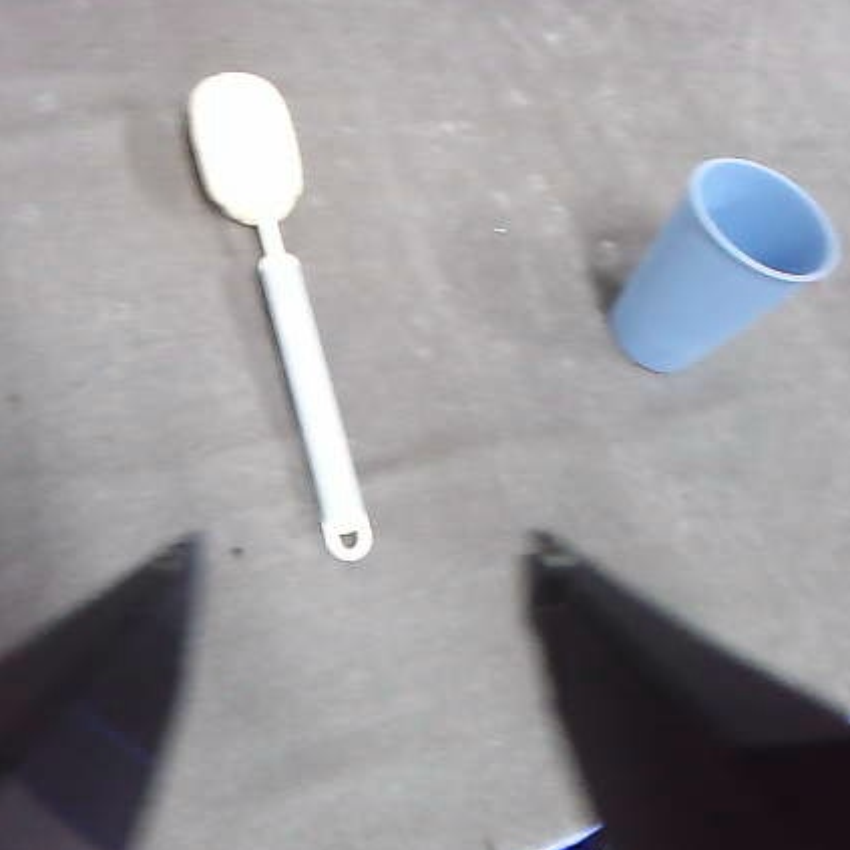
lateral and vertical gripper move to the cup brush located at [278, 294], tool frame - 4.4 cm left, then 5.1 cm down
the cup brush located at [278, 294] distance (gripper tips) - 34.4 cm
